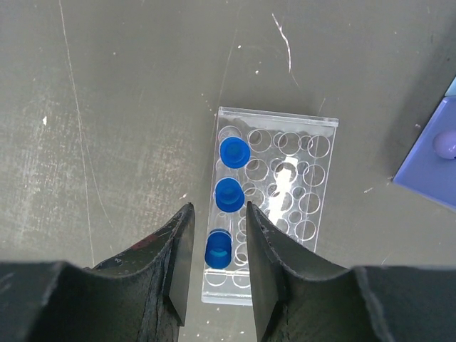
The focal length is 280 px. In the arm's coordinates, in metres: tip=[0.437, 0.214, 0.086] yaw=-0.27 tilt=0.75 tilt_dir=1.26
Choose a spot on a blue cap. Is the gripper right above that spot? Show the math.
Blue cap: pixel (217, 256)
Spot straight below the gripper: (218, 189)
Offset right in the image: about -0.002 m
Offset up in the image: about -0.020 m
Image right, in the arm's axes = (cos(yaw), sin(yaw)) = (cos(-0.27), sin(-0.27)) = (0.964, -0.267)
Image up, in the arm's axes = (-sin(yaw), cos(yaw)) = (0.267, 0.964)
Move = offset right * image right + offset up * image up = -0.002 * (0.964, -0.267) + (-0.020) * (0.267, 0.964) = (-0.007, -0.019) m
Goal = tip + move = (0.437, 0.214) + (-0.007, -0.019) = (0.430, 0.195) m
Length of the move = sqrt((-0.007)^2 + (-0.019)^2) = 0.02025 m
Lined up (within 0.02 m)? 0.02025 >= 0.02, so no
